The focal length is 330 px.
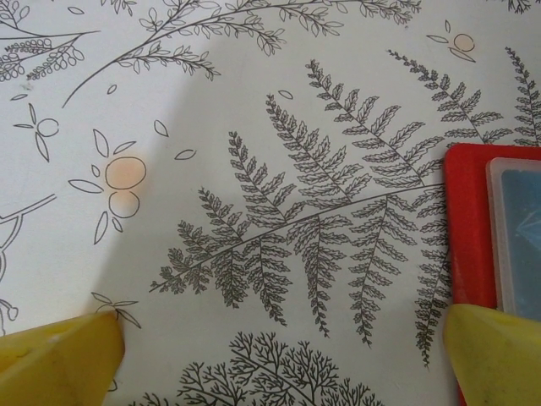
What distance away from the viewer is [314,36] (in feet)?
0.380

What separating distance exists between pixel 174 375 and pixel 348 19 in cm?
13.0

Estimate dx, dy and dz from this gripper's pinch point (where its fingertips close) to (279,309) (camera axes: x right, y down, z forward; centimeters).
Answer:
(0.0, -0.3, 0.4)

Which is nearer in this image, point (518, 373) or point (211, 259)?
point (518, 373)

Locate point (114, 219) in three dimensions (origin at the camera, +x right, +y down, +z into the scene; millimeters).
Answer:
(-49, 5, 101)

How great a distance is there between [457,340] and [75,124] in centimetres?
13.0

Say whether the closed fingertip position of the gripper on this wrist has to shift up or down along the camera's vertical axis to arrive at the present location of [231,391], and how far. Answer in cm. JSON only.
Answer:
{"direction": "down", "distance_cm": 1.9}

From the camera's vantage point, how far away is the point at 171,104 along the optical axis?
0.109m

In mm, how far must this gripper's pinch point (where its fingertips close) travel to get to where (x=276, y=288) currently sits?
10

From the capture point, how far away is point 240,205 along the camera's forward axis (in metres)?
0.103

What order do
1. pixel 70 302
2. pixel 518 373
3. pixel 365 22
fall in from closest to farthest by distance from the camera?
pixel 518 373 → pixel 70 302 → pixel 365 22

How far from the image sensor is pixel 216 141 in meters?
0.107

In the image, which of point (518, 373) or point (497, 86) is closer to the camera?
point (518, 373)

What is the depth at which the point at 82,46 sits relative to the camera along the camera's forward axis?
4.42 inches

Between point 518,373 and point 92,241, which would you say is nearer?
point 518,373

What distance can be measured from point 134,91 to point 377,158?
0.084 meters

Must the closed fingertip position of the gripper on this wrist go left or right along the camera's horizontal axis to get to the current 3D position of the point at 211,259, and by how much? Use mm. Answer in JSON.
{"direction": "left", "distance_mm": 20}

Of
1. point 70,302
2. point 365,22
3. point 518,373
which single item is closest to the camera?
point 518,373

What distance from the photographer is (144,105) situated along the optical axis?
4.28 inches

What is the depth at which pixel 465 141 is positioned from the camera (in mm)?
110

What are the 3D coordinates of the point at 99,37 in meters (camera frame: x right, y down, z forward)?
(-0.060, -0.058, 0.113)

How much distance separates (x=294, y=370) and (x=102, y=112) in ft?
0.331

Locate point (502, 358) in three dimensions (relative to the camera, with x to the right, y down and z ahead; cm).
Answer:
(4.9, 3.3, 6.9)

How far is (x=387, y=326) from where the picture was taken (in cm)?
9.7

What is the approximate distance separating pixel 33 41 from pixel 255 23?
3.02 inches

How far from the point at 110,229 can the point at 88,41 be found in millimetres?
67

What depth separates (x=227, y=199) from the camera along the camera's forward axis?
10.3 centimetres
